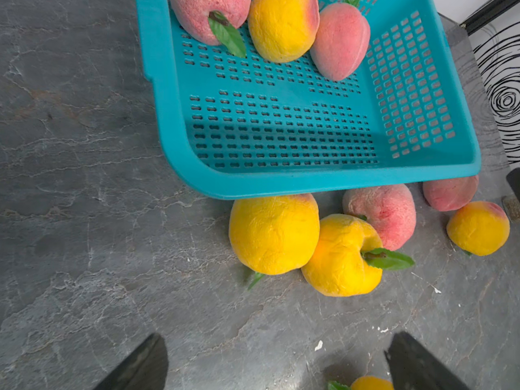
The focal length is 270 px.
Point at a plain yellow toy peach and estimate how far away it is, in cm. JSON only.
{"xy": [284, 18], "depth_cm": 26.0}
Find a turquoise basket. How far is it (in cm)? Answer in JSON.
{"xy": [265, 130], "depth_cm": 29.8}
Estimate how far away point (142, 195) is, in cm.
22.1
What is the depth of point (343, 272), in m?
0.228
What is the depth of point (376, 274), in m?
0.249
